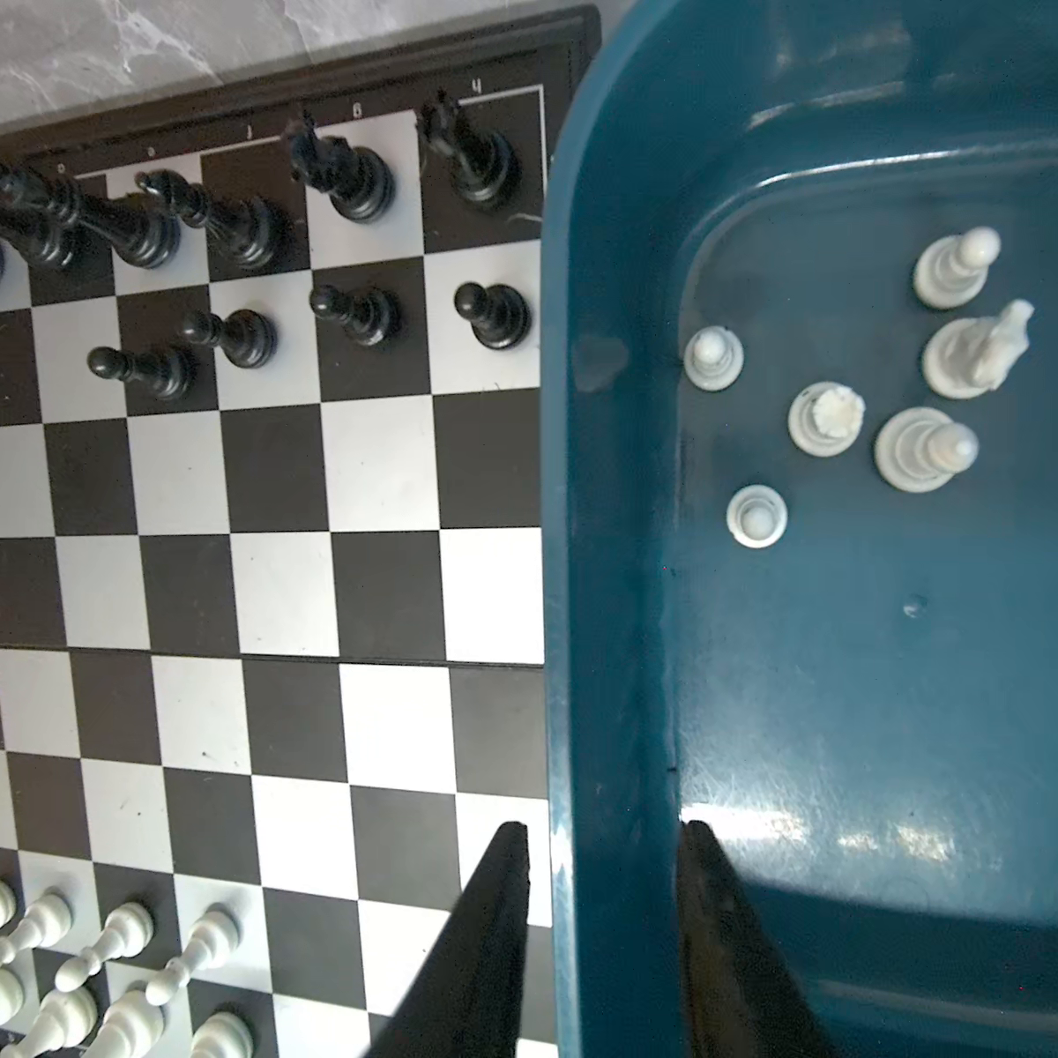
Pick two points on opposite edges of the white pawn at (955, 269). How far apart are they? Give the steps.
Physical size: about 2.1 cm
Edge pixels: (913, 283), (997, 257)
Size in the image = sqrt((997 - 913)^2 + (283 - 257)^2) = 88 px
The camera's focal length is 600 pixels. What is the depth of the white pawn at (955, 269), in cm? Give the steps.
Depth = focal length * physical size / size in the image = 600 * 2.1 / 88 = 14.3 cm
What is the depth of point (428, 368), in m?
0.165
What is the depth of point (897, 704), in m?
0.161
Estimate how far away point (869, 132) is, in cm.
14.4
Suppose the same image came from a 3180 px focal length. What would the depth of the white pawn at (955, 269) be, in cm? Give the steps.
Depth = focal length * physical size / size in the image = 3180 * 2.1 / 88 = 75.9 cm
